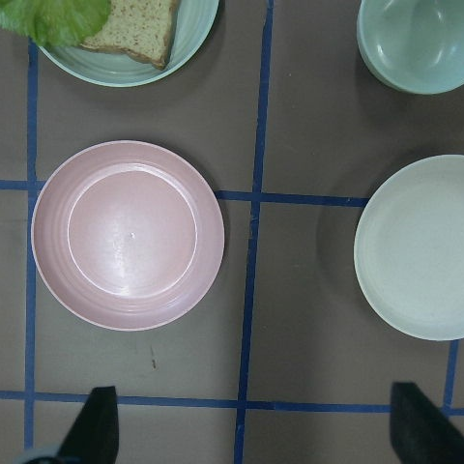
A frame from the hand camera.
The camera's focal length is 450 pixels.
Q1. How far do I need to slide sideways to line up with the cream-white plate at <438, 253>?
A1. That's 23.3 cm to the right.

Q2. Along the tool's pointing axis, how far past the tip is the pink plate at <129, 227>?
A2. Roughly 33.9 cm.

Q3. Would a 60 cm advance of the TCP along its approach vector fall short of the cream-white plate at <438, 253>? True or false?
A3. false

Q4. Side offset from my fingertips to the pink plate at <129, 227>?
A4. Approximately 11.1 cm to the left.

